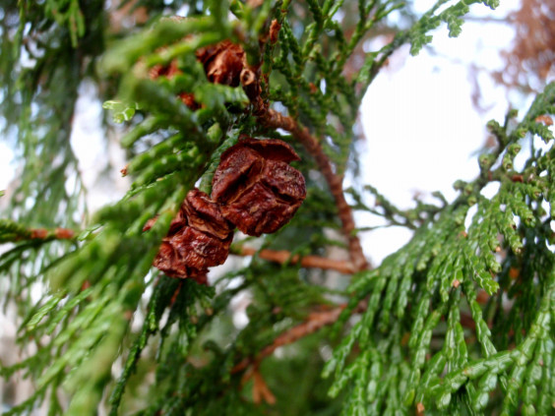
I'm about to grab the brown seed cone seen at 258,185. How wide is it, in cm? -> about 1.1 centimetres
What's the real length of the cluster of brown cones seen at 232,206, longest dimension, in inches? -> about 0.8 inches
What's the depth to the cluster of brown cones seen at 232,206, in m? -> about 0.071 metres
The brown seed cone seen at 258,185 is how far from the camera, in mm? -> about 71 millimetres
